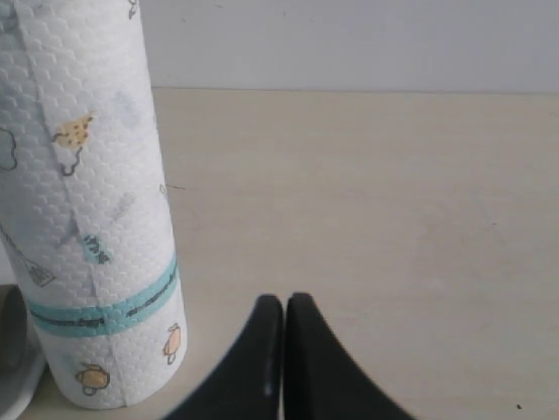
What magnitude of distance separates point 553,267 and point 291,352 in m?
0.364

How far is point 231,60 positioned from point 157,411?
18.51 inches

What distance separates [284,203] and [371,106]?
24.4 centimetres

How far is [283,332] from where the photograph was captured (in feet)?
0.321

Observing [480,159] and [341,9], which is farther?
[341,9]

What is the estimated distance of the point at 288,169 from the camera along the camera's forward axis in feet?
1.665

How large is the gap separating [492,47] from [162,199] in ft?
1.749

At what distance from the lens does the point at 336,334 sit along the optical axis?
0.336 m

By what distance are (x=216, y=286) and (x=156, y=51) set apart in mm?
390

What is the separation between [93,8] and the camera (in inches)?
7.26

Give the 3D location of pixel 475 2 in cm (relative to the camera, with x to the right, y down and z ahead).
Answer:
(23.5, -24.9, 59.1)

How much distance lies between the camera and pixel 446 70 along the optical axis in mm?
645

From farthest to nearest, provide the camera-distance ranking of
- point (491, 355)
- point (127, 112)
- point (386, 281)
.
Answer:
point (386, 281) > point (491, 355) > point (127, 112)

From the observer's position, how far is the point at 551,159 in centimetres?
52.7

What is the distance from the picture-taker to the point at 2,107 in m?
0.190

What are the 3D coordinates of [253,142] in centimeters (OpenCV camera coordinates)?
(-2.9, -7.5, 55.2)

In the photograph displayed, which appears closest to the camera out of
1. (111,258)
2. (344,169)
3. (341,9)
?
(111,258)

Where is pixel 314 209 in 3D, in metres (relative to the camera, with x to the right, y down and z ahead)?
(0.032, 0.000, 0.451)

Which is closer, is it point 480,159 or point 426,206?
point 426,206

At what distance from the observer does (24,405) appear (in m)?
0.291

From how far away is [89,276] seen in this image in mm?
239

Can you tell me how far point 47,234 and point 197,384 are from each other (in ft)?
0.447

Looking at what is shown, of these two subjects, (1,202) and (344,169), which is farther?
(344,169)
